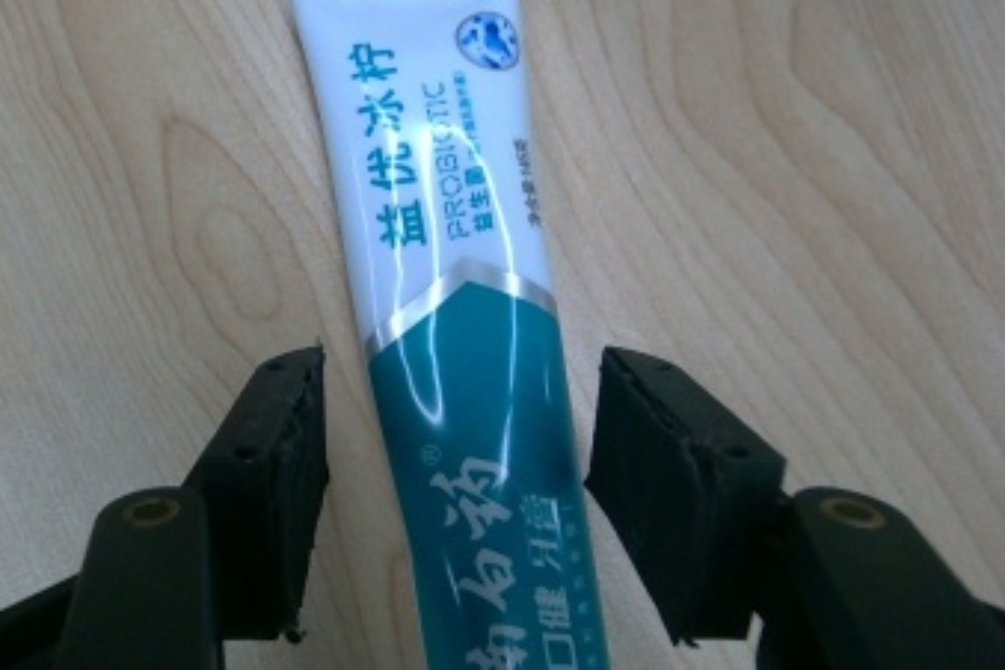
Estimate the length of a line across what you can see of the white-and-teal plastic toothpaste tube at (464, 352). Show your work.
Real size ≈ 3.3 cm
Edges: (368, 366), (559, 339)
Apparent size = √((559 − 368)² + (366 − 339)²) = 193 px
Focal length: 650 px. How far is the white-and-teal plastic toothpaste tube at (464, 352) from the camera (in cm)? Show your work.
Depth = focal length × real size ÷ apparent size = 650 × 3.3 ÷ 193 = 11.1 cm
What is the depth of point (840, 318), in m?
0.13
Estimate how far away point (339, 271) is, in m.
0.13
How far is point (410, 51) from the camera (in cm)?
11.5
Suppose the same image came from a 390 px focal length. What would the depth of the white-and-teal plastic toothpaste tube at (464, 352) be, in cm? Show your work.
Depth = focal length × real size ÷ apparent size = 390 × 3.3 ÷ 193 = 6.7 cm
